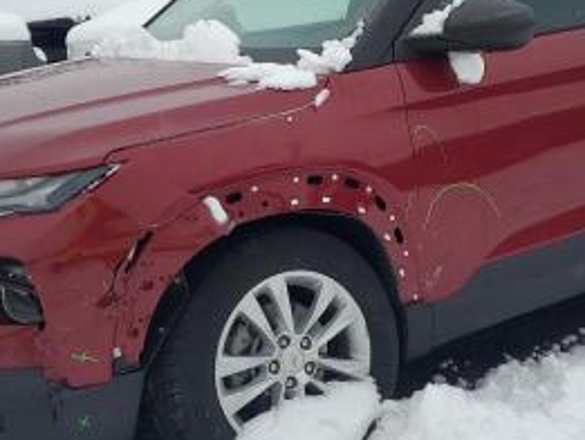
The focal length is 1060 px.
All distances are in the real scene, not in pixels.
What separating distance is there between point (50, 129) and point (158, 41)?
1.06 m

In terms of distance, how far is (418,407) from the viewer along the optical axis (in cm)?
317

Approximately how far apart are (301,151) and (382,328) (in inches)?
23.8

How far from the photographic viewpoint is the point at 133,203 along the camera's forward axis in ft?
9.01

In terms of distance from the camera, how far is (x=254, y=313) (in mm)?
2951

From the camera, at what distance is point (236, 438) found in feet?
9.78

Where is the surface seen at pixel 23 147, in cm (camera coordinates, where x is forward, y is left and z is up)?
(278, 69, 19)

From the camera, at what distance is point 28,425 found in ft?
9.04

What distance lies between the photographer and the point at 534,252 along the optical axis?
3471mm

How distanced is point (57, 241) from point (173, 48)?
1172 millimetres

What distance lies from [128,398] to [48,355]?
0.24 metres

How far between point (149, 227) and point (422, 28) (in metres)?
1.09

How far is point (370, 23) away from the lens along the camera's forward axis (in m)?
3.26

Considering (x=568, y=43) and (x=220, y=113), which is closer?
(x=220, y=113)

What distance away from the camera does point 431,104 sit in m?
3.21

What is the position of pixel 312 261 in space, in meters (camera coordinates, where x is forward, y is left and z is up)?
(3.00, -0.06, -0.12)

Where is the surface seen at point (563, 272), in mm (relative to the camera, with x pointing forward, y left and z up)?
(3575, -927, -180)

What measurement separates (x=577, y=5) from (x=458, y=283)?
1.11 metres

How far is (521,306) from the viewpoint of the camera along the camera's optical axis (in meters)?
3.50

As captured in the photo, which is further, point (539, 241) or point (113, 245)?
point (539, 241)

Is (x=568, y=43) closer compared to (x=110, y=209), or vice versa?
(x=110, y=209)
